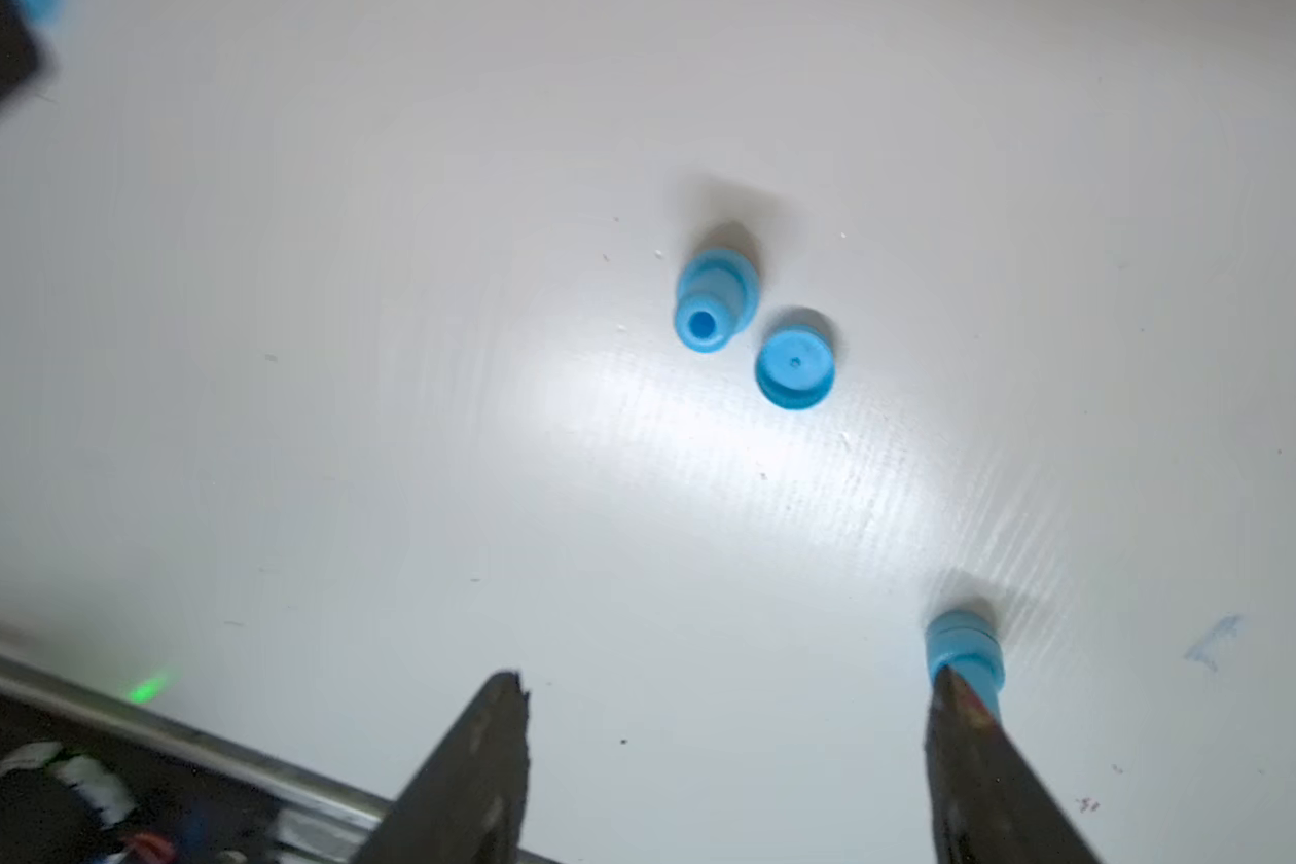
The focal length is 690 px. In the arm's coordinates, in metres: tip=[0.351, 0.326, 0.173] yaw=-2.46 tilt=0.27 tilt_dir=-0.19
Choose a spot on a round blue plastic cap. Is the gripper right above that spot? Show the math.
Round blue plastic cap: at (795, 359)
Going straight down, the gripper lands at: (802, 376)
Offset right in the image ≈ -0.003 m
Offset up in the image ≈ 0.005 m
Image right, in the arm's axes = (cos(yaw), sin(yaw)) = (cos(-2.46), sin(-2.46)) = (-0.777, -0.630)
Image up, in the arm's axes = (-sin(yaw), cos(yaw)) = (0.630, -0.777)
Move = offset right × image right + offset up × image up = -0.003 × (-0.777, -0.630) + 0.005 × (0.630, -0.777) = (0.005, -0.002) m
New position = tip + move = (0.351, 0.326) + (0.005, -0.002) = (0.356, 0.324) m
Distance to move = √(0.005² + (-0.002)²) = 0.005 m
Lined up (within 0.02 m)? 0.005 < 0.02, so yes
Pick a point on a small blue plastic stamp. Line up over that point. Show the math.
Small blue plastic stamp: at (720, 278)
Going straight down, the gripper lands at: (802, 376)
Offset right in the image ≈ -0.026 m
Offset up in the image ≈ 0.033 m
Image right, in the arm's axes = (cos(yaw), sin(yaw)) = (cos(-2.46), sin(-2.46)) = (-0.777, -0.630)
Image up, in the arm's axes = (-sin(yaw), cos(yaw)) = (0.630, -0.777)
Move = offset right × image right + offset up × image up = -0.026 × (-0.777, -0.630) + 0.033 × (0.630, -0.777) = (0.041, -0.009) m
New position = tip + move = (0.351, 0.326) + (0.041, -0.009) = (0.392, 0.317) m
Distance to move = √(0.041² + (-0.009)²) = 0.042 m
Already lined up (within 0.02 m)? 0.042 ≥ 0.02, so no
